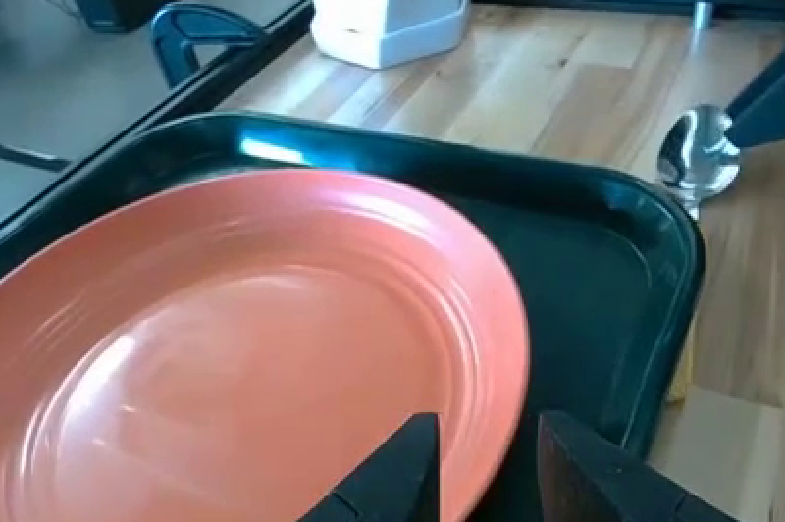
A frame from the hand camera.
Q: How far do the fingertips need to slide left or right to match up with the orange-red plate at pixel (199, 367), in cm?
A: 11.7 cm left
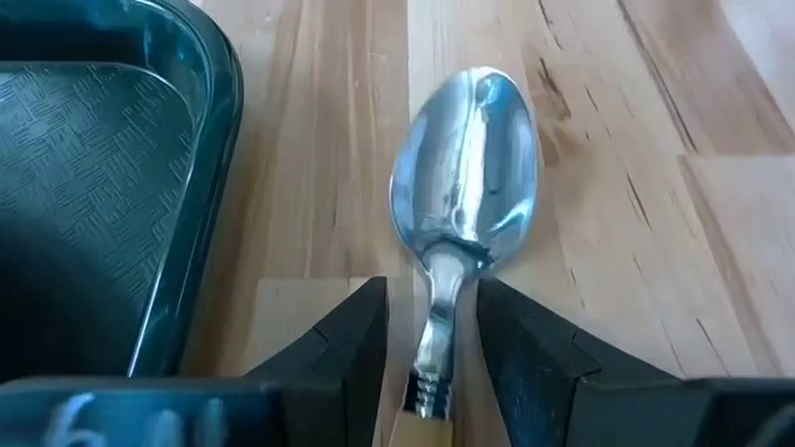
Q: How far do the fingertips need to slide left or right to match up with the spoon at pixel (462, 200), in cm?
A: 0.6 cm right
